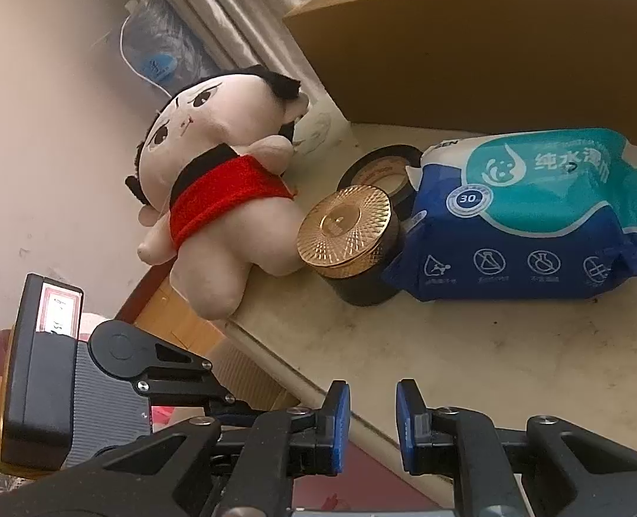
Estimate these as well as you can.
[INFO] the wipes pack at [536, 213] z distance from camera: 0.16 meters.
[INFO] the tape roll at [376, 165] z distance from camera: 0.29 meters.
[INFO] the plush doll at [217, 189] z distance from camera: 0.28 meters.
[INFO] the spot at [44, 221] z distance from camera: 1.13 meters.
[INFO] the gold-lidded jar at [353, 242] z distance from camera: 0.22 meters.
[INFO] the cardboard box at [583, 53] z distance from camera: 0.17 meters.
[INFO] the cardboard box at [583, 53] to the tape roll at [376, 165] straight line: 0.15 meters.
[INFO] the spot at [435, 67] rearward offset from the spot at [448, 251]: 0.07 meters.
